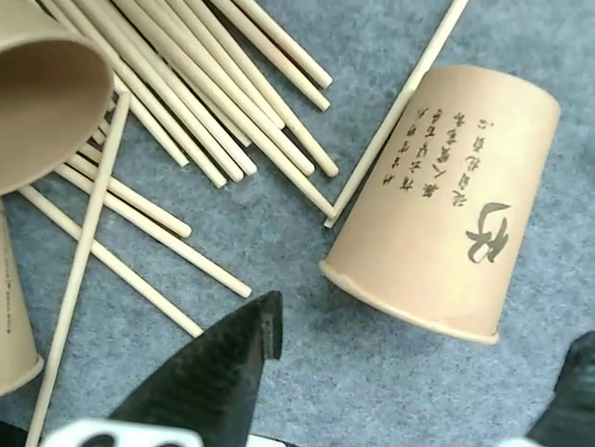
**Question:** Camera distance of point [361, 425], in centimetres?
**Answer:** Approximately 22.5 centimetres.

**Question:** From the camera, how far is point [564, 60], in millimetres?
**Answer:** Approximately 188 millimetres.

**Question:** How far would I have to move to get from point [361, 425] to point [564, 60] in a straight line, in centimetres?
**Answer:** Approximately 20.3 centimetres.

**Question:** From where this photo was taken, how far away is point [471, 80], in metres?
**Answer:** Approximately 0.143 metres.

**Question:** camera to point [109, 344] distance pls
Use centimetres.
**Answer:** Approximately 21.3 centimetres.

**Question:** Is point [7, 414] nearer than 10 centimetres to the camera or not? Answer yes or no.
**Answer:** No.

